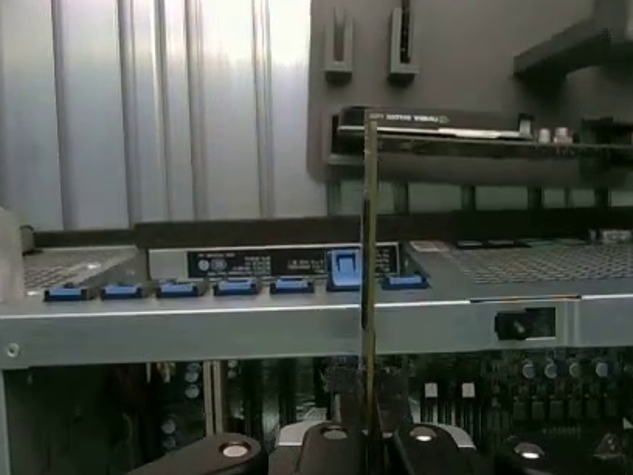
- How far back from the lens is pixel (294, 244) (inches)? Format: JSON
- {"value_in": 13.7}
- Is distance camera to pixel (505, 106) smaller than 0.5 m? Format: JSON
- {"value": true}
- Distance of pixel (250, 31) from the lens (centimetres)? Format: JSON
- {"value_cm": 35.1}
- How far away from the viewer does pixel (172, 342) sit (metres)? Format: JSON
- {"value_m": 0.200}
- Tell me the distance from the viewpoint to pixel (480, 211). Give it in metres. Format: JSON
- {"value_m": 0.350}
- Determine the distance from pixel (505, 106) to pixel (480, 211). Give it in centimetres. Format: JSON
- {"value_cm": 6.2}
